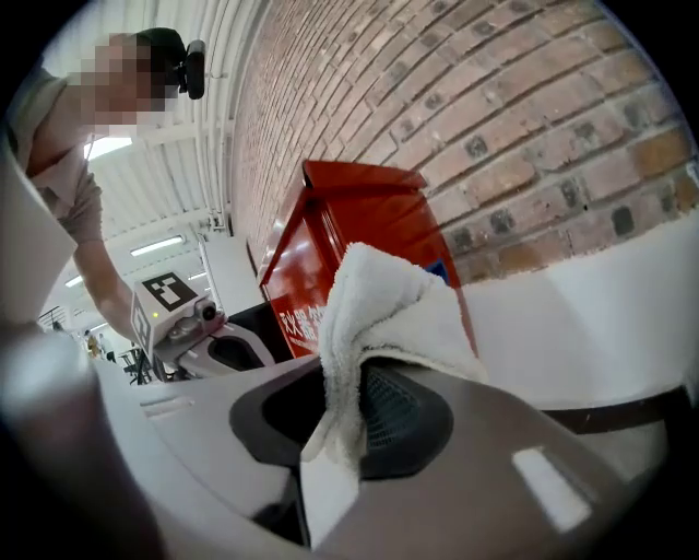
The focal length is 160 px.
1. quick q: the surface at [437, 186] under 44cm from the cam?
yes
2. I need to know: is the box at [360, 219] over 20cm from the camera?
no
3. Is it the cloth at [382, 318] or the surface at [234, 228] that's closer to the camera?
the cloth at [382, 318]
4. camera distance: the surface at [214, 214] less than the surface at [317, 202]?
no
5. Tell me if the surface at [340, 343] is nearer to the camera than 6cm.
no
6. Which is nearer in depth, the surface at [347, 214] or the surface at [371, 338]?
the surface at [371, 338]
